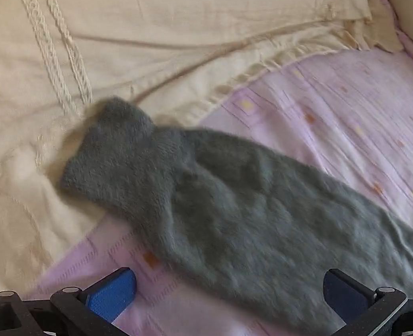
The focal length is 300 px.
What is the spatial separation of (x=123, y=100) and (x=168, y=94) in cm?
3.5

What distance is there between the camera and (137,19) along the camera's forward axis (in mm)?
182

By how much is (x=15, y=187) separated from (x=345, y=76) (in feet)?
1.12

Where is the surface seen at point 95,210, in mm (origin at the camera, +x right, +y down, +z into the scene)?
(-65, 23, 163)

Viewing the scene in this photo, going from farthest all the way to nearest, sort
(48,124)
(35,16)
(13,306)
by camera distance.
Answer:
(48,124), (35,16), (13,306)

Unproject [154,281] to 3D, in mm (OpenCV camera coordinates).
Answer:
(-29, 60, 149)

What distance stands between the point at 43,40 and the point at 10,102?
1.56 inches

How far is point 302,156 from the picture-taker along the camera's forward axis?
22.2cm

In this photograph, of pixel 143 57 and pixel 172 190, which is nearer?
pixel 172 190

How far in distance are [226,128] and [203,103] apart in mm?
28

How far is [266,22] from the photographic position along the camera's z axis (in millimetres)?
275

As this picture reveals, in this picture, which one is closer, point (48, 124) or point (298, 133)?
point (48, 124)

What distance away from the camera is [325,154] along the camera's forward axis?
23.1 cm

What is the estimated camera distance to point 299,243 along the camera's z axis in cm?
17.5

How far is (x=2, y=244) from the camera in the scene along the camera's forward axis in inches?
5.34

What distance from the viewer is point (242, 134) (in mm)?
221

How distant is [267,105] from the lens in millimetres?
245
